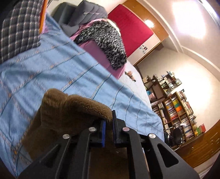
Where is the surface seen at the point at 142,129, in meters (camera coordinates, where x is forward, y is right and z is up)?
(0.614, 0.275, -0.318)

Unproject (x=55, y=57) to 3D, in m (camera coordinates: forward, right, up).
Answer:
(0.377, -0.297, 0.187)

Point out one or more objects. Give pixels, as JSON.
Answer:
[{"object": "brown fleece pants", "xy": [68, 110]}]

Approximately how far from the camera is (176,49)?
3.080m

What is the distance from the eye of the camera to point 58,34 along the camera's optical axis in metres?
0.458

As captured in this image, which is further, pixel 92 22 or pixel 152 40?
pixel 152 40

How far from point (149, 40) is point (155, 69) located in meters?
1.612

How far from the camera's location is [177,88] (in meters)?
2.415

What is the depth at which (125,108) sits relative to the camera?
24.06 inches

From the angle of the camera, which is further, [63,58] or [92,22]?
[92,22]

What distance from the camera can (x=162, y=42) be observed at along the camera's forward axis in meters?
4.130

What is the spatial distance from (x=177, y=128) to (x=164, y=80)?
206.1 cm

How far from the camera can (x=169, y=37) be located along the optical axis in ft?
8.853

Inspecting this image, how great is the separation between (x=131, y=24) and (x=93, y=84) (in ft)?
11.012

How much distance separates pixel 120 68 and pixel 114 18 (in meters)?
2.884

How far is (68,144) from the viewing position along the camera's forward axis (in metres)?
0.054

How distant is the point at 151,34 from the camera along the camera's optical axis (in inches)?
100.95

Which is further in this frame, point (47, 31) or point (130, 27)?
point (130, 27)
